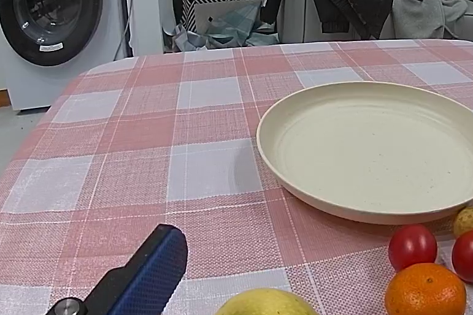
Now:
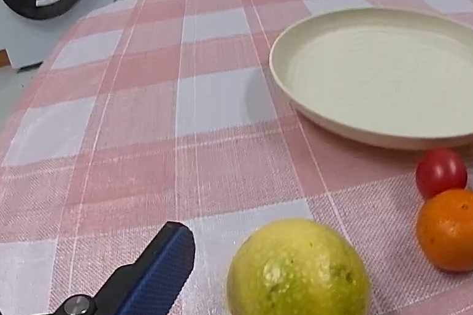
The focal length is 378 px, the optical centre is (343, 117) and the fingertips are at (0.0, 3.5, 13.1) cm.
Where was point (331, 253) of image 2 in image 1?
out of view
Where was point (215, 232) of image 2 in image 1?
[198, 294]
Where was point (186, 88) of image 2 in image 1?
[178, 155]
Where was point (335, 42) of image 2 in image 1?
[322, 117]
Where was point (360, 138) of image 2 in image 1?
[338, 213]
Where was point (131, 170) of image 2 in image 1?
[123, 230]
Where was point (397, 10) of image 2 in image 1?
[384, 84]
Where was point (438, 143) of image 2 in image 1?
[413, 218]
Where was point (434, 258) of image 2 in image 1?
out of view
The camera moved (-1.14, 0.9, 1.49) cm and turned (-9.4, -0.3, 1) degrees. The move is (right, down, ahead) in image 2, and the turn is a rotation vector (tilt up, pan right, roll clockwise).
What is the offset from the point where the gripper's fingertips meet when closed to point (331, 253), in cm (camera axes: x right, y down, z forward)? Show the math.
Match in image 1: out of view, so can't triangulate
Estimated depth ~ 11.7 cm
Right of the camera ~ -0.4 cm
Down from the camera ~ 4.4 cm
From the fingertips = (right, down, depth) - fingertips = (-0.4, 4.4, 11.7) - (0.0, 3.5, 13.1) = (-0.4, 0.9, -1.4) cm
If I closed now, would that point be between the fingertips? yes
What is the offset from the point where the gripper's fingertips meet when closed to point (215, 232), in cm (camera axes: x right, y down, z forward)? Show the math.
Match in image 1: (198, 294)
Lens distortion: too large to triangulate
Estimated depth ~ 17.9 cm
Right of the camera ~ -6.6 cm
Down from the camera ~ 5.9 cm
From the fingertips = (right, down, depth) - fingertips = (-6.6, 5.9, 17.9) - (0.0, 3.5, 13.1) = (-6.6, 2.4, 4.8) cm
If I closed now, would that point be between the fingertips? no
